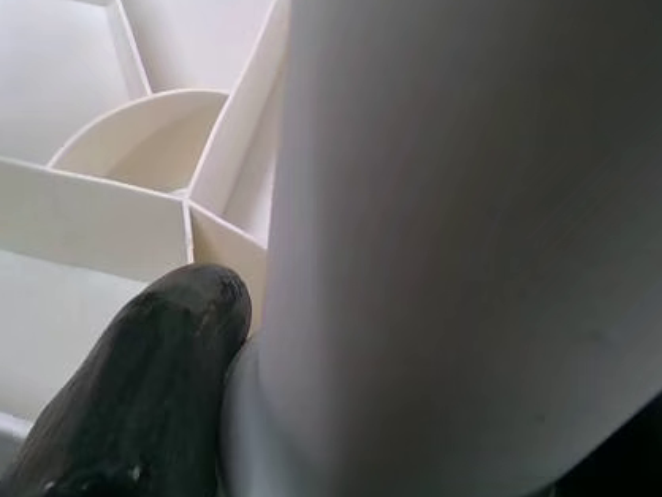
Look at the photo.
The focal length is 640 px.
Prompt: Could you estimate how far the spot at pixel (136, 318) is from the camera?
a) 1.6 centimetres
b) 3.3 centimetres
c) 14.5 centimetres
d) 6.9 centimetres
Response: d)

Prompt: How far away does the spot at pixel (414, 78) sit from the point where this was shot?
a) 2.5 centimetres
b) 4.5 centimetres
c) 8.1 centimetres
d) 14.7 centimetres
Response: b)

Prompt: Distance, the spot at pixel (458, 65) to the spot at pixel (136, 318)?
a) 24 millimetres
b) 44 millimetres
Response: b)

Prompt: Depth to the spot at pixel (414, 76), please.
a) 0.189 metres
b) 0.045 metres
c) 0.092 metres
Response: b)

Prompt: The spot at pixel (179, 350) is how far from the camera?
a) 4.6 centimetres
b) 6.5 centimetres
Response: b)

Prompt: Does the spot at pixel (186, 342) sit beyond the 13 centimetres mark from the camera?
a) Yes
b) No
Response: b)

